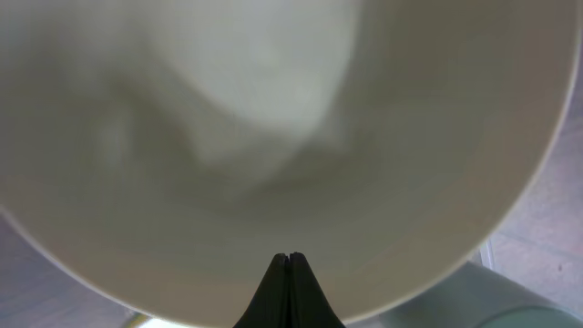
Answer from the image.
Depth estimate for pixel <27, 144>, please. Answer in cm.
It's 10.4 cm away.
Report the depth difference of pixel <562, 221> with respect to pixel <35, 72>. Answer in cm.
Roughly 11.3 cm farther from the camera.
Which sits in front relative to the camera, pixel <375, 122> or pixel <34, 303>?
pixel <375, 122>
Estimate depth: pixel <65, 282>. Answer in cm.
Estimated at 18.0 cm.
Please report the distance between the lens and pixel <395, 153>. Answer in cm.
Pixel <395, 153> sits about 14.8 cm away.
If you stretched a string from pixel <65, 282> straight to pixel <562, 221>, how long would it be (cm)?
34.8 cm
